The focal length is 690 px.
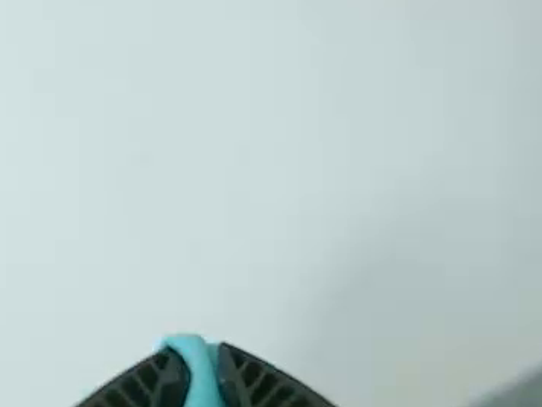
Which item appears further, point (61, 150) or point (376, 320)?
point (376, 320)

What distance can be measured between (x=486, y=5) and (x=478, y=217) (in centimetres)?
14.7

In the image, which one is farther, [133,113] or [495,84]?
[495,84]

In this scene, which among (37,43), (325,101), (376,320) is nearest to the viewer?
(37,43)

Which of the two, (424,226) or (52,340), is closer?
(52,340)

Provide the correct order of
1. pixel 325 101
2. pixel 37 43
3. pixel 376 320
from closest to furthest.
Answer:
1. pixel 37 43
2. pixel 325 101
3. pixel 376 320

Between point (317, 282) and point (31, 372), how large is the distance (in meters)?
0.21

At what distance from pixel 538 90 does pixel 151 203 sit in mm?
279

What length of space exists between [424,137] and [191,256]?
7.15 inches

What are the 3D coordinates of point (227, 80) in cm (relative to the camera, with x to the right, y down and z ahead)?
(-2.8, -8.0, 45.0)

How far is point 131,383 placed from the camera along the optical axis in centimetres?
11.4

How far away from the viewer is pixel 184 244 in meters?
0.47

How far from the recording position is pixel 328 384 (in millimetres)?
524

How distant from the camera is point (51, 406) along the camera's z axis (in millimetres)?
463

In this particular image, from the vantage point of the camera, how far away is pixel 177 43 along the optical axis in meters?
0.44

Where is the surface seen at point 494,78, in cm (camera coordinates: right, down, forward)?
(15.2, -8.5, 48.3)

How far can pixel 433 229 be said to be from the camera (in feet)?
1.66

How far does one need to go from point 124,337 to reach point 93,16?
8.28 inches

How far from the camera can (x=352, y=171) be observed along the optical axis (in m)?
0.48

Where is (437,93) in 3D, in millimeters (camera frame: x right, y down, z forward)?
(114, -75, 479)

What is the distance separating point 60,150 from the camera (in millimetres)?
436

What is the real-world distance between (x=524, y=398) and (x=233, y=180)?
293 millimetres

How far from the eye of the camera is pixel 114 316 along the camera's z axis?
46.2 cm
